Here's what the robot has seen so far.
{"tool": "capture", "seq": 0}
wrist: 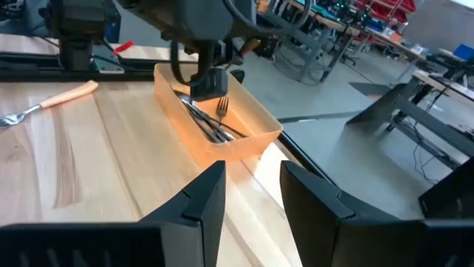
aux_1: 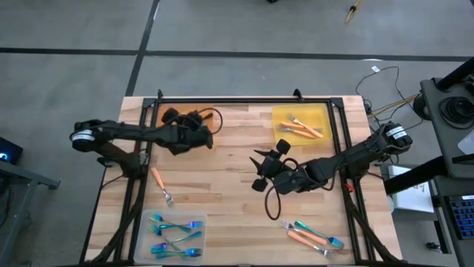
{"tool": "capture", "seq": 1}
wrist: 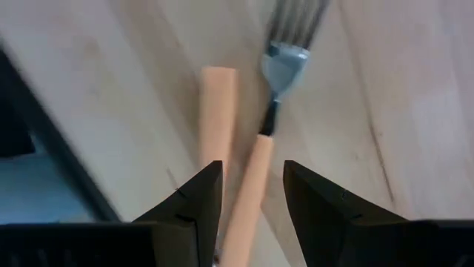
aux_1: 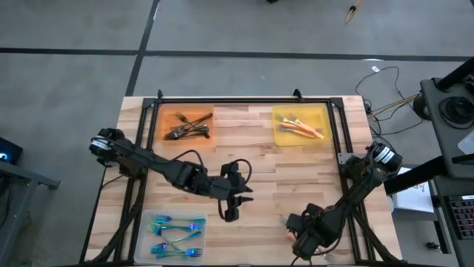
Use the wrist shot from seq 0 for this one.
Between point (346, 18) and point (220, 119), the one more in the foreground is point (220, 119).
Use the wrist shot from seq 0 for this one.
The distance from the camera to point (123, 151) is 395 millimetres.
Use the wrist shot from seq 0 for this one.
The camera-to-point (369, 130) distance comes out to 3006 millimetres.
